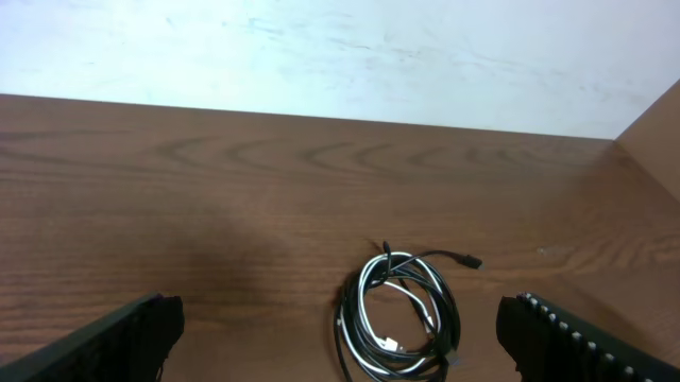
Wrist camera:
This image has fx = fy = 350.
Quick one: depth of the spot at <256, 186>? 18.6 inches, roughly.
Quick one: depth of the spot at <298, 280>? 15.6 inches, roughly.
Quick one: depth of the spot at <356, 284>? 15.3 inches, roughly.
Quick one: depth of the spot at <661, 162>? 33.1 inches, roughly.
